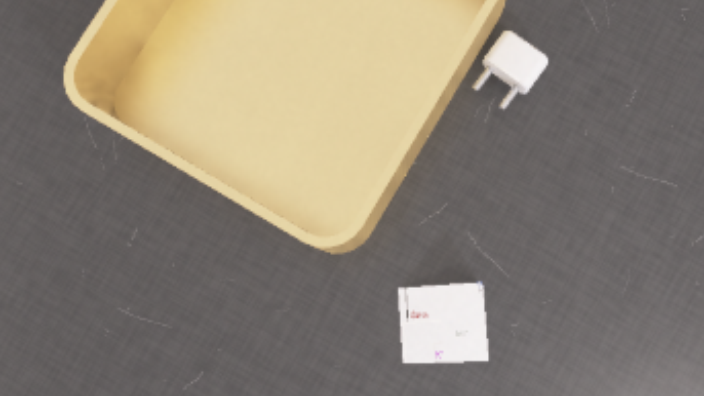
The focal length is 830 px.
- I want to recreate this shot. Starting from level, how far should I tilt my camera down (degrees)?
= 82
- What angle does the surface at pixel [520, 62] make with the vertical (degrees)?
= 89
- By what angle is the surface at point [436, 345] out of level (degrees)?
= 24
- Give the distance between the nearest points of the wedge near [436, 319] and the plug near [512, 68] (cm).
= 10.1
